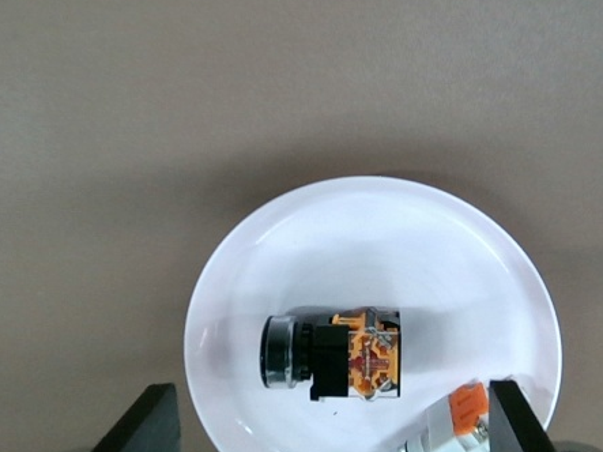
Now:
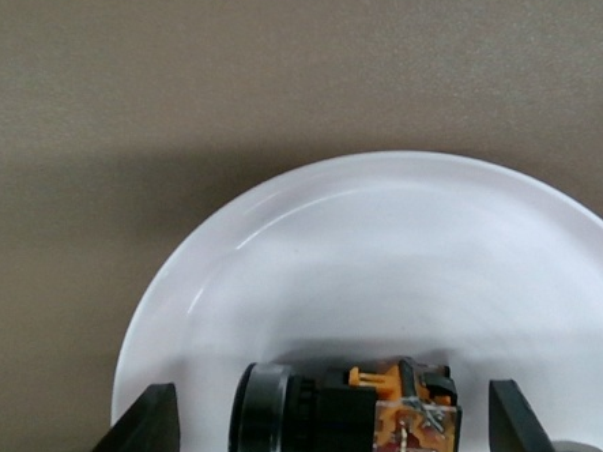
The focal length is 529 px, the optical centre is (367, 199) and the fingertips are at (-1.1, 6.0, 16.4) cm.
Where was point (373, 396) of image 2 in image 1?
[347, 329]
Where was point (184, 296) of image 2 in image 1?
[225, 274]
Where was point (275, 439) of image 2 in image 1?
[288, 359]
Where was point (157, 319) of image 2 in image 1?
[208, 290]
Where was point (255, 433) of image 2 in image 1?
[275, 356]
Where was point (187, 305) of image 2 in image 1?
[227, 280]
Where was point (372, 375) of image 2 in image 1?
[347, 318]
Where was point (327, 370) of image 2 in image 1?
[319, 317]
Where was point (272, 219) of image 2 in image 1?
[280, 222]
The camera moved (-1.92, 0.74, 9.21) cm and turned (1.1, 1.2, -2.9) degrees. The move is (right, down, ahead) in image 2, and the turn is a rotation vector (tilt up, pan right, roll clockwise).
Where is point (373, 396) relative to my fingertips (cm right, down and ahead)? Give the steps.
Same point in image 1: (347, 329)
Lens distortion: small
Corrected for the turn = (347, 329) rotated by (-1.1, -1.2, 2.9) degrees = (329, 339)
Disparity in y = 339 − 396 = -57 px
Pixels from centre = 339 − 199 = 140 px
Depth = (focal length × move down − pixels from centre × move ahead) / disparity = (529 × 0.74 − 140 × 9.21) / (-57) = (391.46 − 1289.4) / (-57) = -897.94 / (-57) = 15.8 cm
Right of the camera = (x − centre x) × depth / focal length = (373 − 367) × 15.8 / 529 = 0.2 cm
Down from the camera = (y − centre y) × depth / focal length = (396 − 199) × 15.8 / 529 = 5.9 cm
Offset = (right, down, depth) − fingertips = (0.2, 5.9, 15.8) − (-1.1, 6.0, 16.4) = (1.3, -0.1, -0.6) cm
Would closing now pinch that exact spot? yes
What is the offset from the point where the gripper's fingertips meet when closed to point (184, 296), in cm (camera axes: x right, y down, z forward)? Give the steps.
Same point in image 1: (225, 274)
Lens distortion: small
Corrected for the turn = (225, 274) rotated by (-1.1, -1.2, 2.9) degrees = (209, 277)
Disparity in x = 209 − 184 = 25 px
Pixels from centre = 209 − 367 = -158 px
Depth = (focal length × move right − pixels from centre × move ahead) / disparity = (529 × (-1.92) − (-158) × 9.21) / 25 = (-1015.68 − (-1455.18)) / 25 = 439.5 / 25 = 17.6 cm
Right of the camera = (x − centre x) × depth / focal length = (184 − 367) × 17.6 / 529 = -6.1 cm
Down from the camera = (y − centre y) × depth / focal length = (296 − 199) × 17.6 / 529 = 3.2 cm
Offset = (right, down, depth) − fingertips = (-6.1, 3.2, 17.6) − (-1.1, 6.0, 16.4) = (-5.0, -2.8, 1.2) cm
Would closing now pinch that exact spot? no
